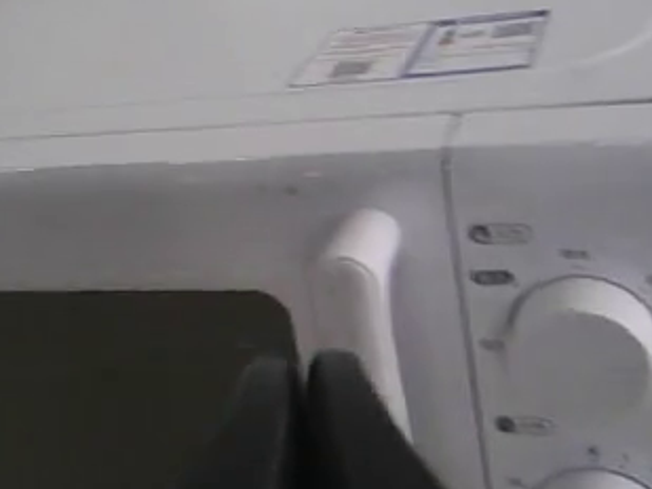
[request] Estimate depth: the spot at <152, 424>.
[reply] 16.6 in.
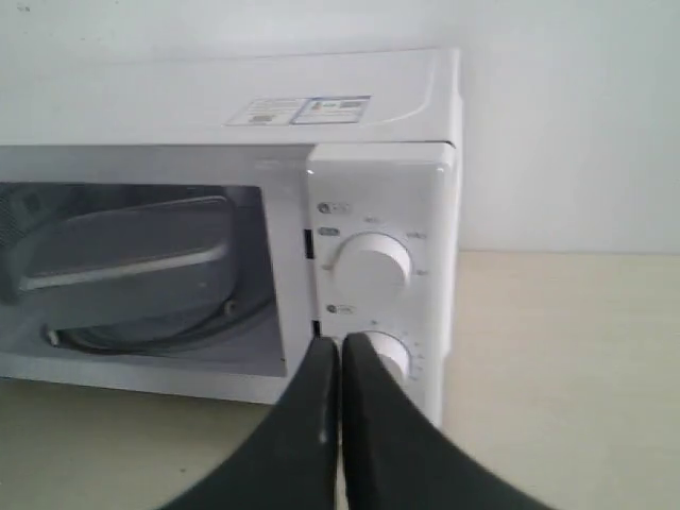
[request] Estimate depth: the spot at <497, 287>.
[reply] 23.2 in.
